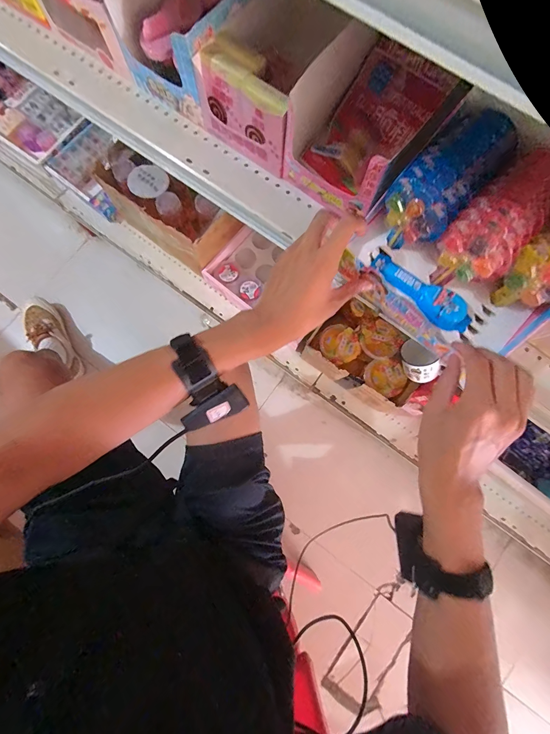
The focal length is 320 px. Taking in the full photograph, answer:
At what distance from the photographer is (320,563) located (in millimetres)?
983

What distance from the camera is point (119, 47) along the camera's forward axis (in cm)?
43.4

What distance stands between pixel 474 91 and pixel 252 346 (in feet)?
1.079

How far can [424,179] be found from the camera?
305 millimetres

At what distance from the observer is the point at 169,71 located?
423 millimetres

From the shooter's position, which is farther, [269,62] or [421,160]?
[269,62]

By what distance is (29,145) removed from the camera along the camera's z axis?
914 mm

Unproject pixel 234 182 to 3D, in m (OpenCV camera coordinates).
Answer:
(-0.058, -0.265, 0.461)

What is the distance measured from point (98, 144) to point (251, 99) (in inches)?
29.73

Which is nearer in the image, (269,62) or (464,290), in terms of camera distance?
(464,290)

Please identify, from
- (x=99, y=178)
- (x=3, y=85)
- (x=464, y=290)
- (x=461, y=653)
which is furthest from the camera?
(x=3, y=85)

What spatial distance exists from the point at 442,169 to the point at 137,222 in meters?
0.682

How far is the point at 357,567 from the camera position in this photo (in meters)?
0.950

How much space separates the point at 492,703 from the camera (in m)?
0.268

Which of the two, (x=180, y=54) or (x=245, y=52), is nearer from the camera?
(x=180, y=54)

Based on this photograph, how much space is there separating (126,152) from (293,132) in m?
0.484

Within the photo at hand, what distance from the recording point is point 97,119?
1.612 ft

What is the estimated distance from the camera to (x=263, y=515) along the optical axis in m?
0.545

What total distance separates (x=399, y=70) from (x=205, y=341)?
0.438 m

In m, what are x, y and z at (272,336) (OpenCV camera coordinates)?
(-0.003, -0.033, 0.343)

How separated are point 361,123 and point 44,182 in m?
0.924

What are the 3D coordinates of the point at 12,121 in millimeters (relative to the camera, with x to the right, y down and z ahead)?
(-752, -704, 920)

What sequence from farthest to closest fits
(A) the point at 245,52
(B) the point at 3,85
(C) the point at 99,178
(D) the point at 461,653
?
(B) the point at 3,85
(C) the point at 99,178
(A) the point at 245,52
(D) the point at 461,653
